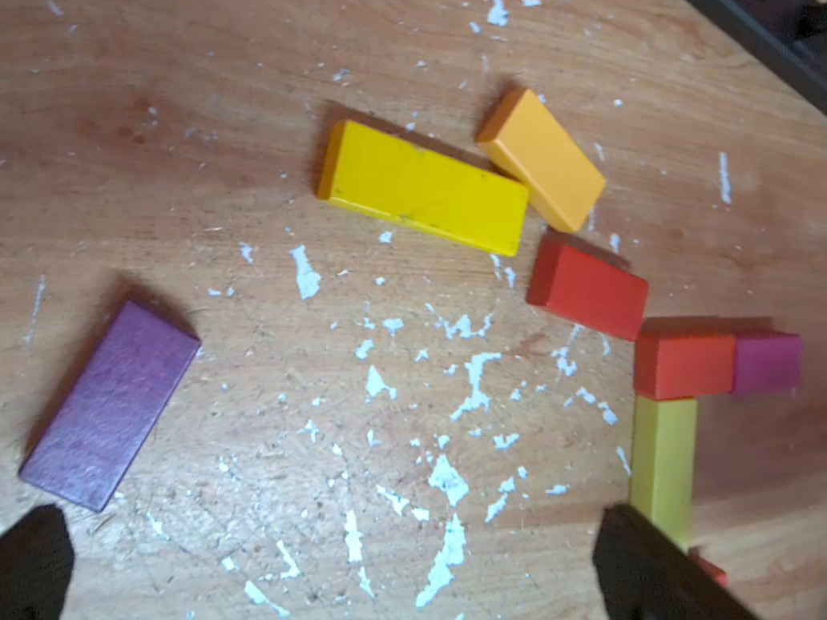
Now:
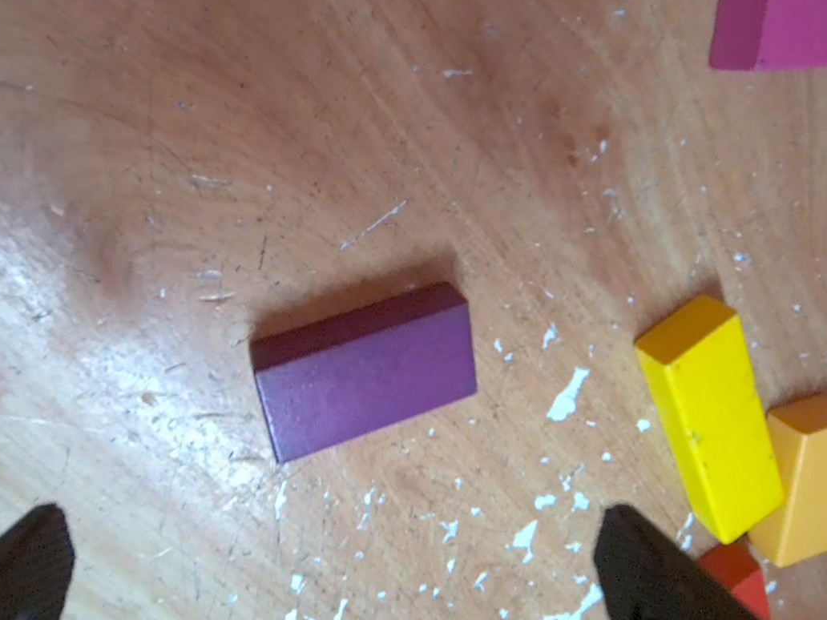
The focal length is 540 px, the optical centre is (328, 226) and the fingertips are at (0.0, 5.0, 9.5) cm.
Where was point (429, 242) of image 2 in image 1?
[89, 281]
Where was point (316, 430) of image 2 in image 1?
[118, 465]
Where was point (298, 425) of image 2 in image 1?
[102, 472]
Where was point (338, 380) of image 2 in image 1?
[84, 425]
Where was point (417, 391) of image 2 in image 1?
[153, 379]
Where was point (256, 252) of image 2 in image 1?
out of view
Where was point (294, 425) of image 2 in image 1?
[99, 474]
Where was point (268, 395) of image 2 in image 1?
[45, 479]
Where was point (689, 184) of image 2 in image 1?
[246, 72]
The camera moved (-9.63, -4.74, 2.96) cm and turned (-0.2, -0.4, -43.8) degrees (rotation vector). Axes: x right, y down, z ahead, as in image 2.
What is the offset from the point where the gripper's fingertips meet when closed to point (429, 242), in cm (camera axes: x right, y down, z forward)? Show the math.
Same point in image 1: (89, 281)
Lens distortion: small
With the camera's turn undone = (89, 281) rotated by (0.2, 0.4, 43.8) degrees = (122, 100)
Disparity in x = 122 - 429 = -307 px
Pixels from centre = 122 - 328 = -206 px
Depth = (focal length * move right - pixels from centre * move ahead) / disparity = (540 * (-9.63) - (-206) * 2.96) / (-307) = (-5200.2 - (-609.76)) / (-307) = -4590.44 / (-307) = 15.0 cm
Right of the camera = (x - centre x) * depth / focal length = (429 - 328) * 15.0 / 540 = 2.8 cm
Down from the camera = (y - centre y) * depth / focal length = (242 - 226) * 15.0 / 540 = 0.4 cm
From the fingertips = (right, down, depth) - fingertips = (2.8, 0.4, 15.0) - (0.0, 5.0, 9.5) = (2.8, -4.6, 5.5) cm
Between the fingers? no
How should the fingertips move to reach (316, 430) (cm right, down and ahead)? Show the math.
Same point in image 1: (118, 465)
Lens distortion: small
With the camera's turn undone = (118, 465) rotated by (0.2, 0.4, 43.8) degrees = (17, 253)
Disparity in x = 17 - 316 = -299 px
Pixels from centre = 17 - 328 = -311 px
Depth = (focal length * move right - pixels from centre * move ahead) / disparity = (540 * (-9.63) - (-311) * 2.96) / (-299) = (-5200.2 - (-920.56)) / (-299) = -4279.64 / (-299) = 14.3 cm
Right of the camera ≈ -0.3 cm
Down from the camera ≈ 5.1 cm
From the fingertips = (right, down, depth) - fingertips = (-0.3, 5.1, 14.3) - (0.0, 5.0, 9.5) = (-0.3, 0.1, 4.8) cm
Between the fingers? no
